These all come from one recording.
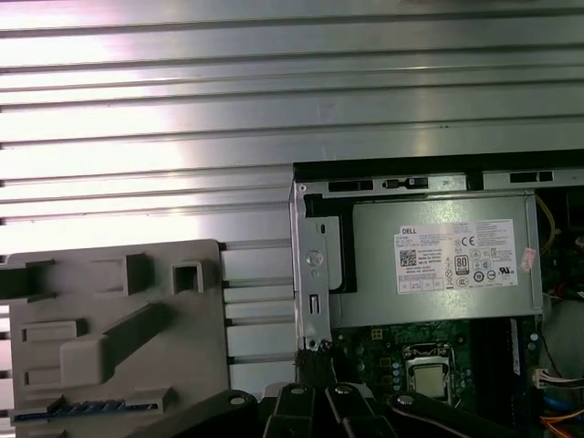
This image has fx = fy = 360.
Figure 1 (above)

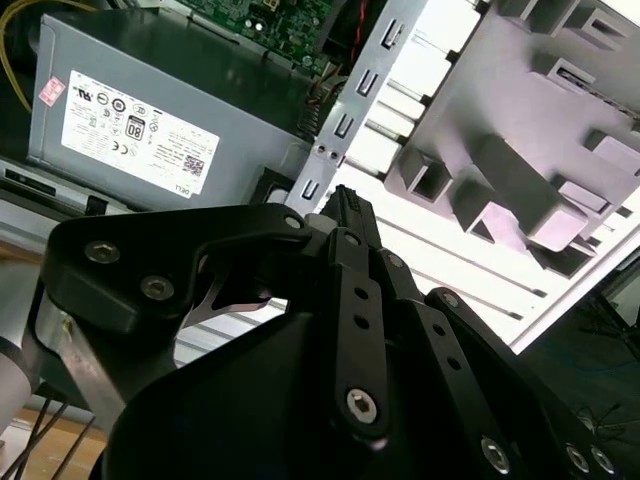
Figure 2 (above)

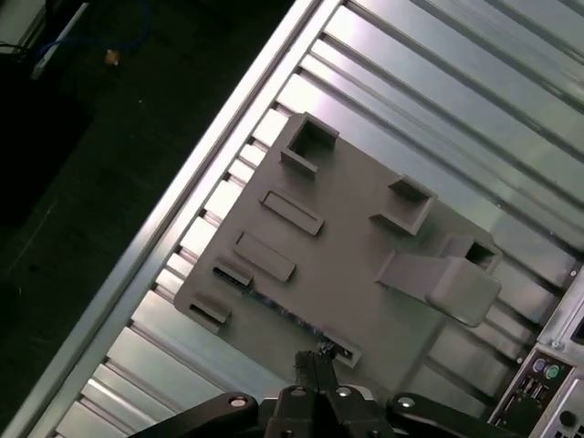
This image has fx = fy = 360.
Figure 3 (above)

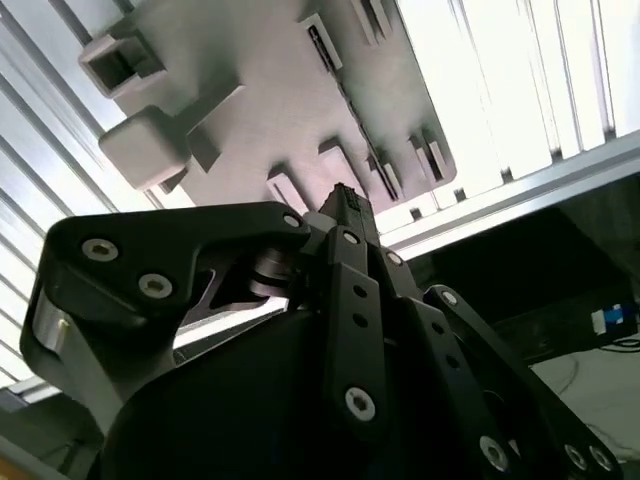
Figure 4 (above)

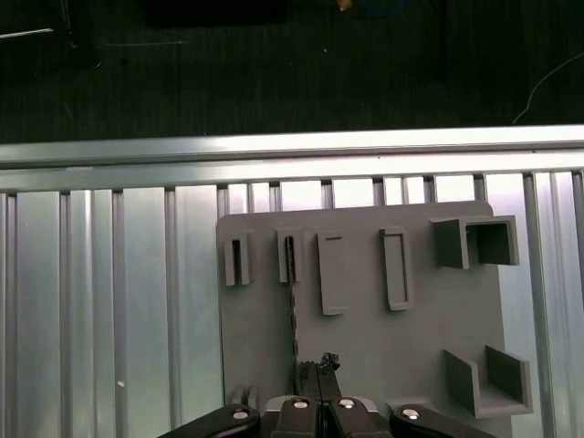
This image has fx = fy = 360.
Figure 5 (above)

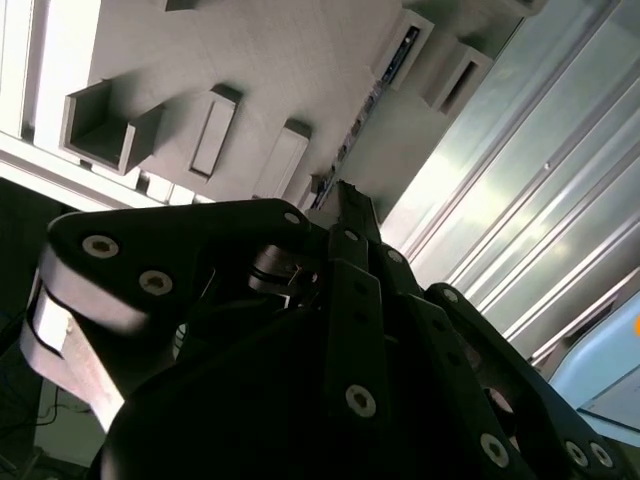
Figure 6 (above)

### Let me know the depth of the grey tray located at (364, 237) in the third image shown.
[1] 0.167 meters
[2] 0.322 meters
2

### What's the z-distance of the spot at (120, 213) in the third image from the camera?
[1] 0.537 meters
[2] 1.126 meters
2

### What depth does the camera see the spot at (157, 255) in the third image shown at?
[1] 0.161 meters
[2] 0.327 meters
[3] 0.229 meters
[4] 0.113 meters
2

